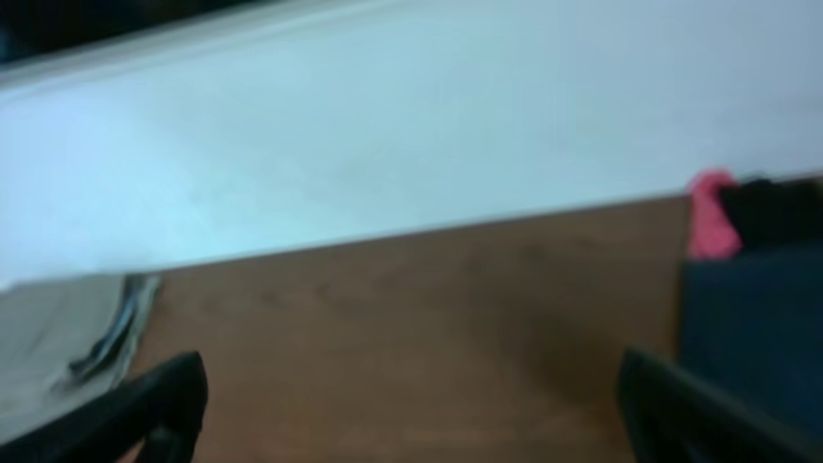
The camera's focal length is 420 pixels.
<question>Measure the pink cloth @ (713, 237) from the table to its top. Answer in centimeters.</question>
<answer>Approx. 4 centimeters</answer>
